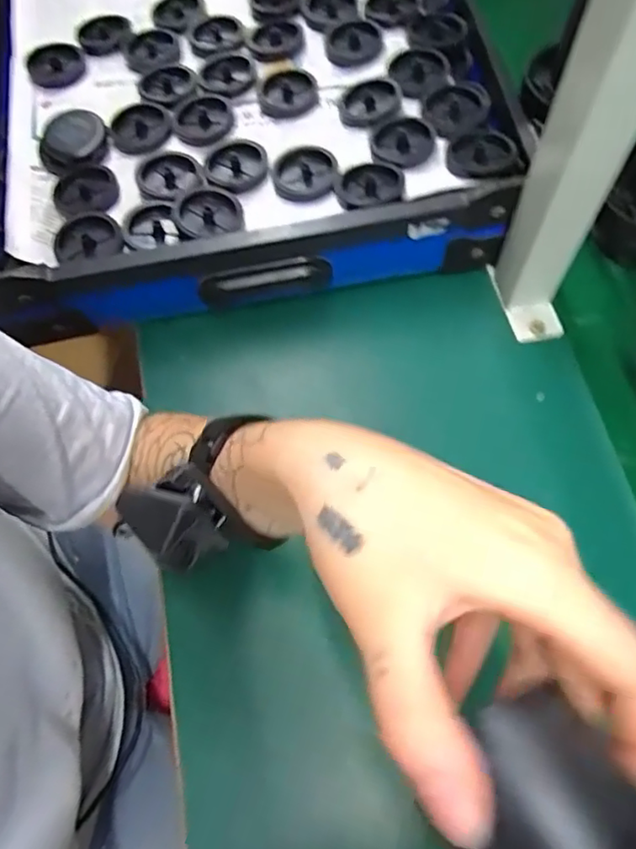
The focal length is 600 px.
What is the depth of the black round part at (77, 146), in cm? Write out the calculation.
Endpoints: (39, 145), (107, 145)
Physical span ≈ 5.7 cm
Span in pixels = 107 - 39 = 68 px
Depth = focal length × physical span / span in pixels = 600 × 5.7 / 68 = 50.3 cm
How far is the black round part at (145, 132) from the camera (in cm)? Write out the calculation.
Endpoints: (110, 128), (172, 128)
Physical span ≈ 5.3 cm
Span in pixels = 172 - 110 = 62 px
Depth = focal length × physical span / span in pixels = 600 × 5.3 / 62 = 51.3 cm
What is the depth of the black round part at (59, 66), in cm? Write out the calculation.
Endpoints: (26, 66), (86, 66)
Physical span ≈ 5.5 cm
Span in pixels = 86 - 26 = 60 px
Depth = focal length × physical span / span in pixels = 600 × 5.5 / 60 = 55.0 cm
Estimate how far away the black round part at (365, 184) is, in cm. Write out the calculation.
Endpoints: (335, 190), (404, 180)
Physical span ≈ 5.4 cm
Span in pixels = √((404 - 335)² + (190 - 180)²) = 70 px
Depth = focal length × physical span / span in pixels = 600 × 5.4 / 70 = 46.3 cm
